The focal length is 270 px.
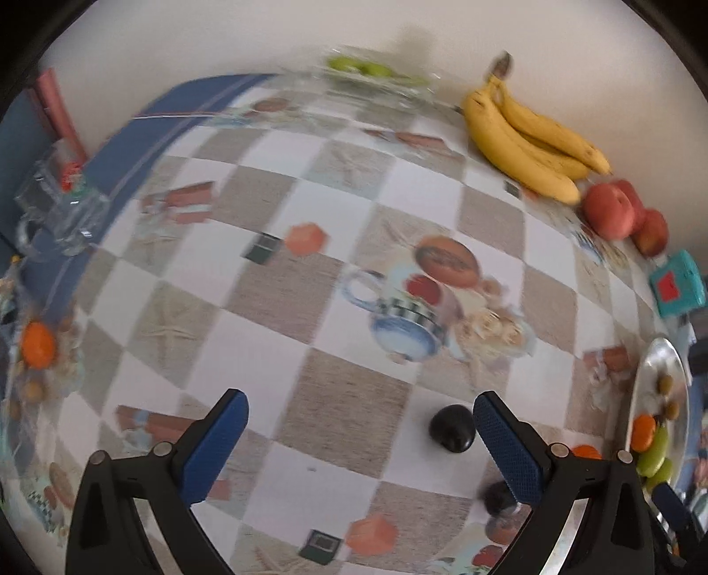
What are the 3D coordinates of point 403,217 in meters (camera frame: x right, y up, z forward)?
(0.035, 0.073, 0.201)

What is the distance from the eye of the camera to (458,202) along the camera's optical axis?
0.694ft

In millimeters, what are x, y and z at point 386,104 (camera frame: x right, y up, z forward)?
(35, 268, 277)

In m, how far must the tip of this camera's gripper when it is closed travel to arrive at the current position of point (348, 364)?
0.031

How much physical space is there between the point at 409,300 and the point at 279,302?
0.085 metres

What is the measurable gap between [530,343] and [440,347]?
0.077 metres

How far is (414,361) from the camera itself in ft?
0.541

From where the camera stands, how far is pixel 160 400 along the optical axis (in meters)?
0.139

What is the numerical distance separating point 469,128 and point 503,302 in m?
0.198

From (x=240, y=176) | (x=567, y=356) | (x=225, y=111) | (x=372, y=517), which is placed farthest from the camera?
(x=225, y=111)

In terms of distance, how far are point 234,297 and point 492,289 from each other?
0.184 metres

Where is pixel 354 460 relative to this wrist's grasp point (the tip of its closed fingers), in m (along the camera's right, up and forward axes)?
(-0.002, -0.051, 0.010)

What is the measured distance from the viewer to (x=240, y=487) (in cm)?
12.7

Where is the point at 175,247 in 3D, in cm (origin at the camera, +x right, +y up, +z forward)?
(-14.9, 5.2, 18.0)

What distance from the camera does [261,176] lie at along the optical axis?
20.6 cm

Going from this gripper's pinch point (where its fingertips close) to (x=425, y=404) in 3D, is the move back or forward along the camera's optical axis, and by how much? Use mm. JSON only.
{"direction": "forward", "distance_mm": 26}

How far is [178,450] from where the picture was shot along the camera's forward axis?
0.201ft

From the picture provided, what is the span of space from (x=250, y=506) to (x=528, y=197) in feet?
1.170

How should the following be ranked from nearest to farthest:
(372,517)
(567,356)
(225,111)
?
(372,517), (567,356), (225,111)

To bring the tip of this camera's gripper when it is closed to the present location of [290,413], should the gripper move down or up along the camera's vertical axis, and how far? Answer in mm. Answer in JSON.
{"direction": "down", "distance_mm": 25}

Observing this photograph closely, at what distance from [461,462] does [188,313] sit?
0.677 ft

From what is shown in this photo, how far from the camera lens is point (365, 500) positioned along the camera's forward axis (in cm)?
13.2

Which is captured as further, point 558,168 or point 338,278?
point 558,168

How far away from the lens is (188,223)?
0.188 meters

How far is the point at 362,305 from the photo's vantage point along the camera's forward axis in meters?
0.175

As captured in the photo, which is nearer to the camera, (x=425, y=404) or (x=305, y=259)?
(x=425, y=404)

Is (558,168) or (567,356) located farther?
(558,168)
